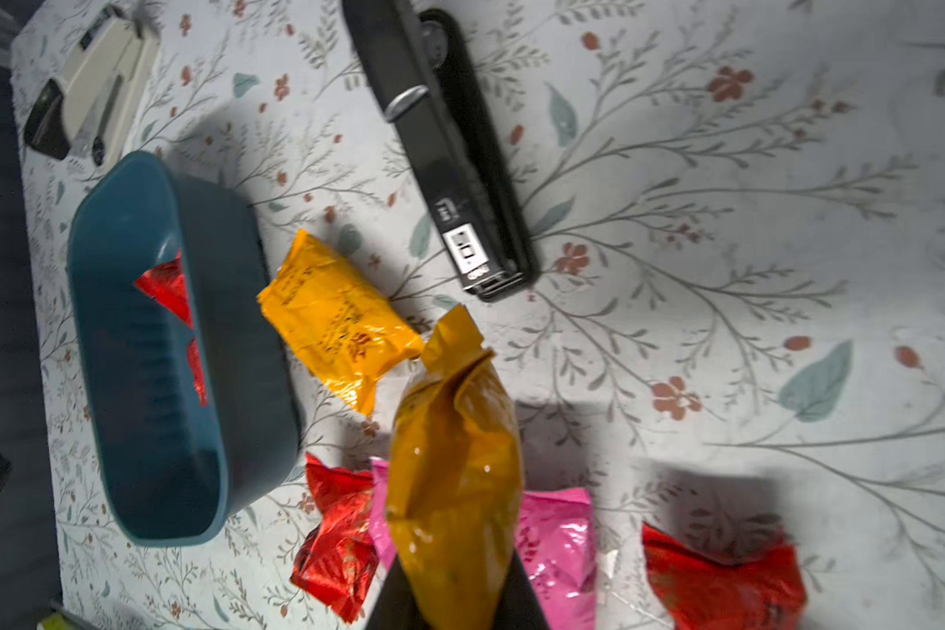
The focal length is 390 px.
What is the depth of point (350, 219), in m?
0.270
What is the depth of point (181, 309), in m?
0.305
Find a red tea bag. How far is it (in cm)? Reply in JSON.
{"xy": [161, 283], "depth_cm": 30.2}
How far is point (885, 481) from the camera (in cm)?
15.3
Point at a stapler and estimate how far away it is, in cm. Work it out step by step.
Position in the image: (84, 108)
Edges: (66, 156), (121, 12)
Size in pixels = sqrt((121 - 66)^2 + (156 - 12)^2) = 154 px
True size: about 13.5 cm
Depth = focal length * true size / size in pixels = 390 * 13.5 / 154 = 34.2 cm
